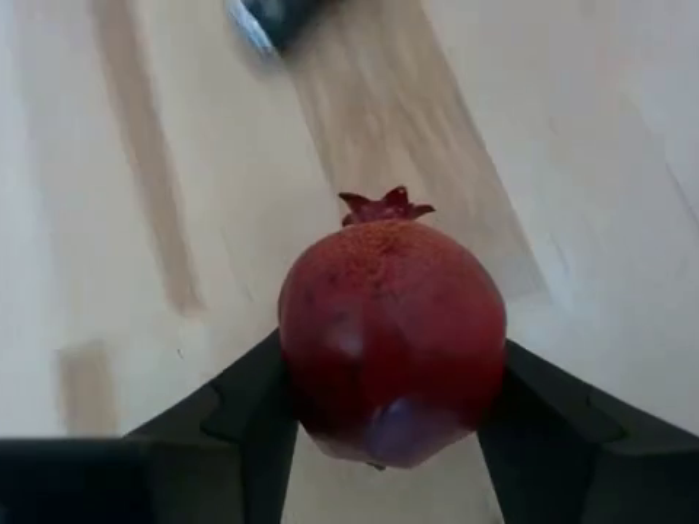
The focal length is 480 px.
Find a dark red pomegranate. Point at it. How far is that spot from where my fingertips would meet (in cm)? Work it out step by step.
Where the fingertips would meet: at (387, 346), depth ~ 10.9 cm
Dark red pomegranate: at (392, 319), depth ~ 7.2 cm
Ahead = object depth - fingertip depth = 7.2 - 10.9 = -3.7 cm
Right of the fingertips ~ -0.3 cm
Down from the fingertips ~ -1.0 cm
Total distance = sqrt(ahead**2 + right**2 + down**2) = sqrt((-3.7)**2 + (-0.3)**2 + (-1.0)**2) = 3.8 cm
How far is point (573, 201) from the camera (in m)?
0.122
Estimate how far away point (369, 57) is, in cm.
13.7
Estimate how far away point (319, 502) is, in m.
0.112
